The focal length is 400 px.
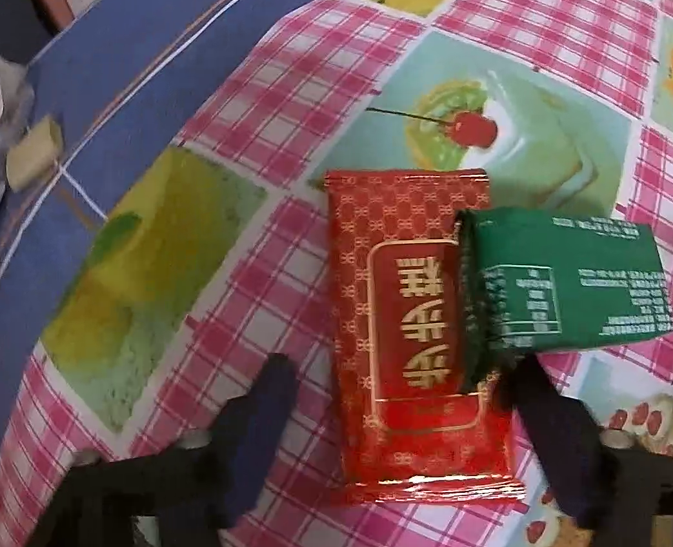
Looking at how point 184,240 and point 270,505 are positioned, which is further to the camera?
point 184,240

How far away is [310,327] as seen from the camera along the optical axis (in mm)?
123

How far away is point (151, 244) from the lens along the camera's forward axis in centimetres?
14.2

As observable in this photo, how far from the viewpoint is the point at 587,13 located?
153 millimetres

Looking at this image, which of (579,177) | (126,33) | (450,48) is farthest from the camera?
(126,33)

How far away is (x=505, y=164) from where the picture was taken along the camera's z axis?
0.133m

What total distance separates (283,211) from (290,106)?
0.050 meters

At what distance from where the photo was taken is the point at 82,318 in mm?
136

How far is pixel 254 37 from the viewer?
0.176m

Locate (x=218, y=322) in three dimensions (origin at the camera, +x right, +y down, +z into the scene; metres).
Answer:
(-0.040, 0.016, 0.128)

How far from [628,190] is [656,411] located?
86 mm

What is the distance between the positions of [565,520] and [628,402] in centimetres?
4.4

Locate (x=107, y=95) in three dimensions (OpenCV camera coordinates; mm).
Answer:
(-134, -97, 182)

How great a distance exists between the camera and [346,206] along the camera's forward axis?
0.130 meters

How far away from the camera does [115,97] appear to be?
0.180m

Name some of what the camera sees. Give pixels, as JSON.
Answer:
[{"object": "green wrapped bar", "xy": [564, 280]}]

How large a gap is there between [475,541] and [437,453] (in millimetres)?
33

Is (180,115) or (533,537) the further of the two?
(180,115)
